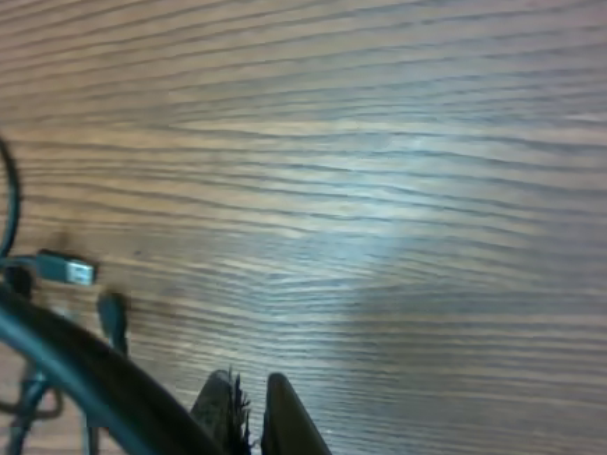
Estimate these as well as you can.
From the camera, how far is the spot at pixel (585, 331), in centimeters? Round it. That's 19 centimeters.
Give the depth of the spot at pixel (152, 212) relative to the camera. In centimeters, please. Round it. Close to 23 centimeters.
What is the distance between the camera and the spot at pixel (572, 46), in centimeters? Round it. It's about 20 centimeters away.
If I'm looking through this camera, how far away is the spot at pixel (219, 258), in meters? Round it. Estimated at 0.22 meters.
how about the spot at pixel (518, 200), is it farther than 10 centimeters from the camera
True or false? true
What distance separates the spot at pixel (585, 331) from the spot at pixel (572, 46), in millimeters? Straight line: 118 millimeters.
